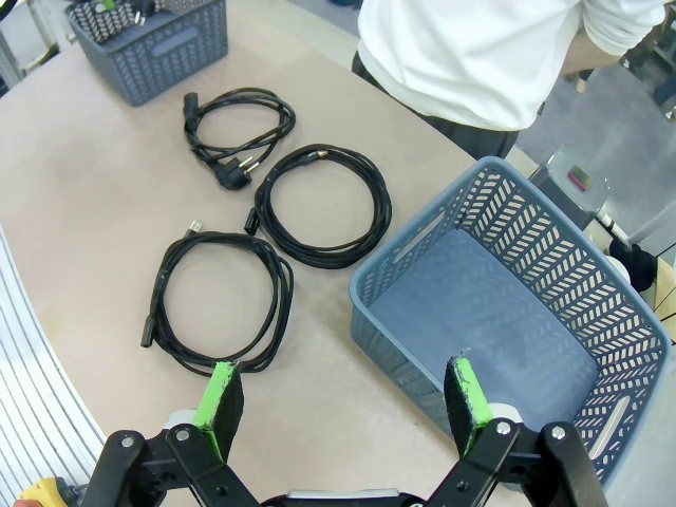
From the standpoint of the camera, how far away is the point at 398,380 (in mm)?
361

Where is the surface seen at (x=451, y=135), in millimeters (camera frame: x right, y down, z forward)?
(185, -204, 581)

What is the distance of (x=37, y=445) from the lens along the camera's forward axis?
1.375ft

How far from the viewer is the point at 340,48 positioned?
2.003 meters

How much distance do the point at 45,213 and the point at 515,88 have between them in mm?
700

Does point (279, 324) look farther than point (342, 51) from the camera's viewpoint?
No

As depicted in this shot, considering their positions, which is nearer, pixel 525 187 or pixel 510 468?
pixel 510 468

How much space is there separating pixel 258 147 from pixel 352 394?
0.333m

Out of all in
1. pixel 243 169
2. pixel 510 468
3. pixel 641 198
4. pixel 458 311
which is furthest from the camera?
pixel 641 198

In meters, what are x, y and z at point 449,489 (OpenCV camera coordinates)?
(0.025, 0.051, 0.073)

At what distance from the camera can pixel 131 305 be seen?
0.399 m

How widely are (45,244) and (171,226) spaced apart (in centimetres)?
19.9

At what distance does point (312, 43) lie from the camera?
2005 millimetres

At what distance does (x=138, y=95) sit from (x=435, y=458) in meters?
0.648

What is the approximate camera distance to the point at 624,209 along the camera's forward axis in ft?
5.540

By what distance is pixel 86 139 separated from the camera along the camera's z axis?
498mm

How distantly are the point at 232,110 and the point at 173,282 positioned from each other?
28.0cm

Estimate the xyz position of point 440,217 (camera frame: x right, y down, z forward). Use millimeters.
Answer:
(105, -45, 376)

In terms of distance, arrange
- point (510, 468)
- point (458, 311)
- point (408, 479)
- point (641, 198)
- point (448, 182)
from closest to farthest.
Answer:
point (510, 468) → point (408, 479) → point (458, 311) → point (448, 182) → point (641, 198)

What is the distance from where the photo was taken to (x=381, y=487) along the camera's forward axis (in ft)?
1.116

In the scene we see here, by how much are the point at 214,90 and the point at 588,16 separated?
567 mm

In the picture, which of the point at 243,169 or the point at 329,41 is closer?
the point at 243,169

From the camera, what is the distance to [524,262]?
0.419 m
